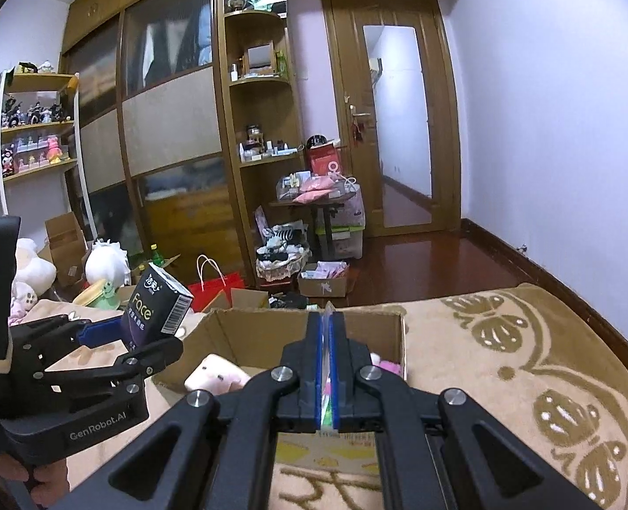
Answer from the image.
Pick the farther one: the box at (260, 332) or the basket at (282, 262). The basket
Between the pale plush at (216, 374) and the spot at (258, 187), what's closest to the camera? The pale plush at (216, 374)
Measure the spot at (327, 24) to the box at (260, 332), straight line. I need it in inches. Approximately 81.2 inches
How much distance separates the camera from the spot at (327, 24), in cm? Approximately 142.3 centimeters
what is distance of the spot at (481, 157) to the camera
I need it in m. Approximately 1.548 meters
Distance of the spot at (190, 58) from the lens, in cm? Approximately 107.3 centimeters
